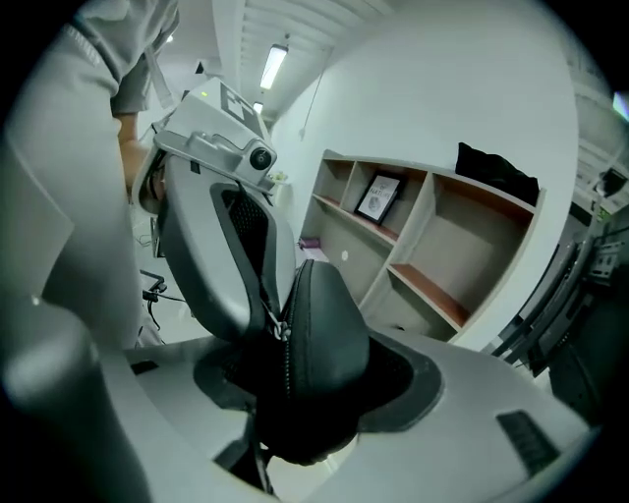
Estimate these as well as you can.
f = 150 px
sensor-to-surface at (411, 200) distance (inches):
18.1
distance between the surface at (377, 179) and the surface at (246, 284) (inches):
26.2
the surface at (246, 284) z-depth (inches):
2.5
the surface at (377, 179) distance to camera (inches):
22.3
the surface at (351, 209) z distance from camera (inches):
25.1
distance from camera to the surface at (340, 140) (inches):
32.8
